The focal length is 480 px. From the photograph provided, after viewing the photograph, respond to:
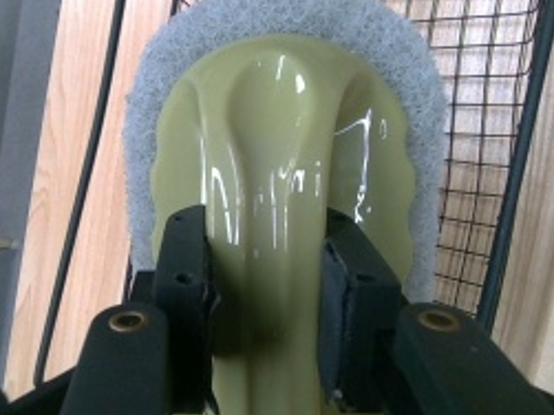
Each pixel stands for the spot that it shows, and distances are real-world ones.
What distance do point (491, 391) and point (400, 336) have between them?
0.015 m

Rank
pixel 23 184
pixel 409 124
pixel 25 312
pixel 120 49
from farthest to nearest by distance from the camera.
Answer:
1. pixel 23 184
2. pixel 25 312
3. pixel 120 49
4. pixel 409 124

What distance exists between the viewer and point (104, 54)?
343 millimetres

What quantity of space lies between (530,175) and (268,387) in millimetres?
178

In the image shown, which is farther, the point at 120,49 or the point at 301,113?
the point at 120,49

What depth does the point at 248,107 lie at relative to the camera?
3.43 inches

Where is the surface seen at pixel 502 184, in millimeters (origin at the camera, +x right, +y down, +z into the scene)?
(96, -10, 222)

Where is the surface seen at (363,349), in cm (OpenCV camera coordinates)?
(1.4, 2.4, 8.1)

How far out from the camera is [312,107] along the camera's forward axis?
0.086 meters

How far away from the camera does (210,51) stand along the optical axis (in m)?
0.097

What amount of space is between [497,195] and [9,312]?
140.4cm

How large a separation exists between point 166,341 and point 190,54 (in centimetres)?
6.2

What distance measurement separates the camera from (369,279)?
8.0 cm

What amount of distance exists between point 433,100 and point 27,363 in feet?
1.270

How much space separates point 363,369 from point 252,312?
0.069ft

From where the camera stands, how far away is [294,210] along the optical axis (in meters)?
0.086

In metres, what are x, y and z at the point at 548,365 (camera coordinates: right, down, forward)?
(0.112, 0.066, 0.215)

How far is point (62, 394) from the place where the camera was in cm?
6.6

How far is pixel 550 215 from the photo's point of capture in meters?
0.218

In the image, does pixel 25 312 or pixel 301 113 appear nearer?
pixel 301 113

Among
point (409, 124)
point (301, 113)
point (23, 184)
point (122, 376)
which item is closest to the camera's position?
point (122, 376)

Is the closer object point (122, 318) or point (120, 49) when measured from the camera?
point (122, 318)

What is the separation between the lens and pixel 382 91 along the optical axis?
0.100 m
